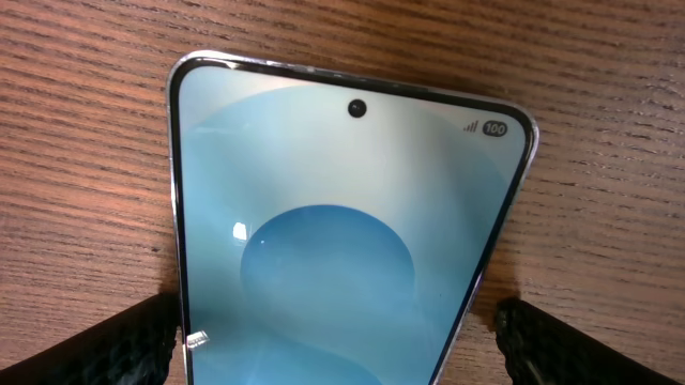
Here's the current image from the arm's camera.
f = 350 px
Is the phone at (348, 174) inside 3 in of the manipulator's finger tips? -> yes
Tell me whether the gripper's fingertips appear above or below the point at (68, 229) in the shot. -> below
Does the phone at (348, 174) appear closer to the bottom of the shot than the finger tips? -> no
